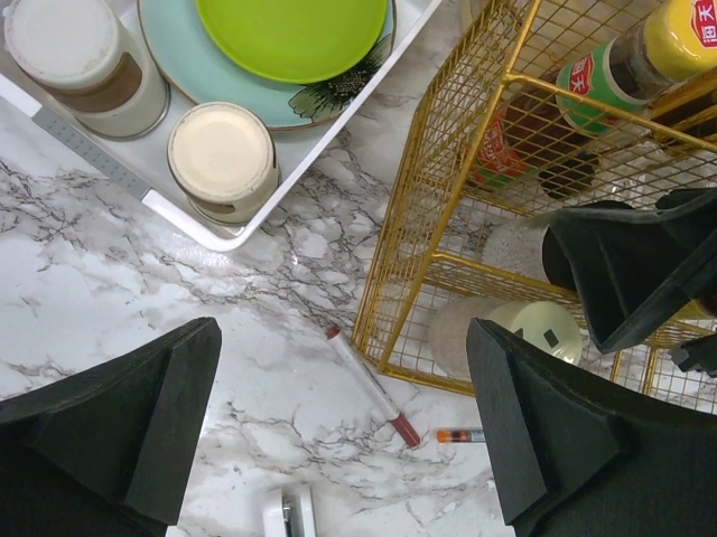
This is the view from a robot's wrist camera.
44 cm forward along the gripper axis — would that still leave it short of the green plate at x=295, y=41? (yes/no)

No

Can you see if the white dish tray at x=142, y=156 is left of the fingertips? (yes/no)

Yes

Report the distance the white dish tray lies ahead of the fingertips along the gripper's heading. I need it in cm.

21.5 cm

The green plate at x=295, y=41, left of the hand or right of it?

Left

